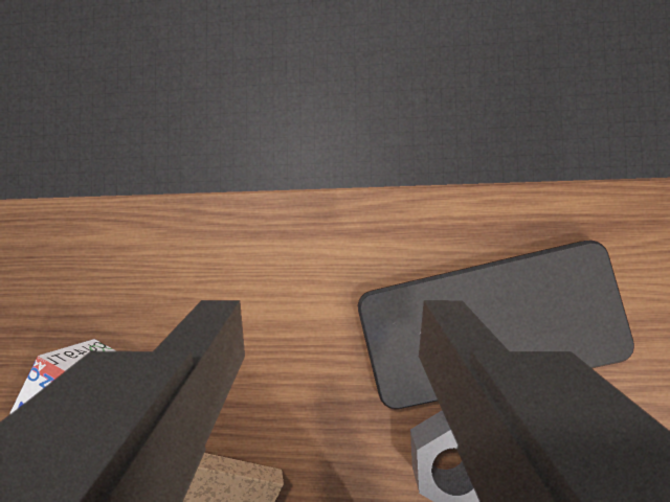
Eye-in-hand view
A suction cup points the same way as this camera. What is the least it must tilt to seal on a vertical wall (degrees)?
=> 86
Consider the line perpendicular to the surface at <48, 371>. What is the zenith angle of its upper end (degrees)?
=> 0
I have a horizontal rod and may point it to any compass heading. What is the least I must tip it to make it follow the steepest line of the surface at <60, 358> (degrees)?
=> 90
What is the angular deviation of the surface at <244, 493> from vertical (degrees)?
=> 68
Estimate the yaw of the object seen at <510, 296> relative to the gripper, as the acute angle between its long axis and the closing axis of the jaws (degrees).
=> 14
